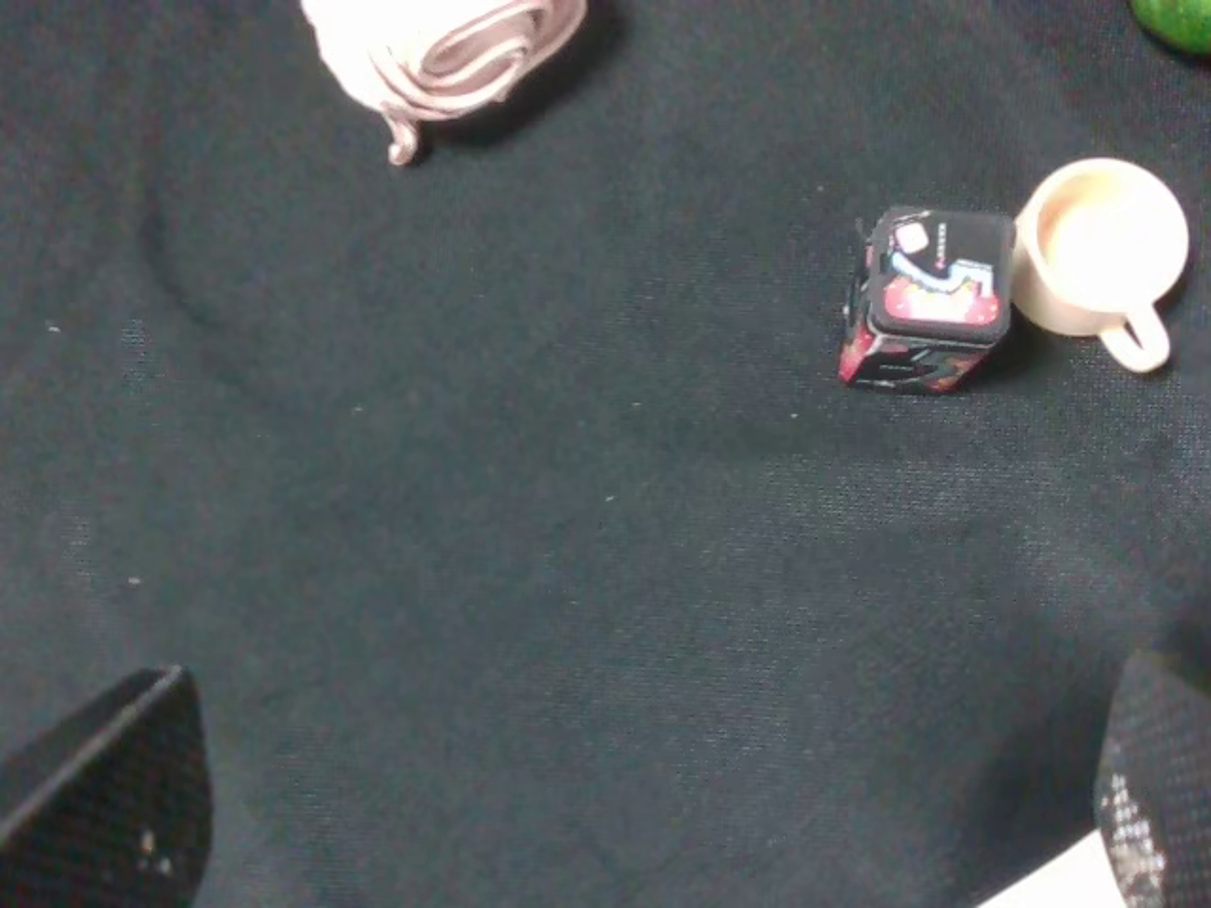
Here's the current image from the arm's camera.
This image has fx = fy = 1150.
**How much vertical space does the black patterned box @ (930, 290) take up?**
75 mm

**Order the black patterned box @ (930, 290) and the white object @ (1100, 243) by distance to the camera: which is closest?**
The black patterned box

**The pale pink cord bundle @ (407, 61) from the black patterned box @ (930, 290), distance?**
195 mm

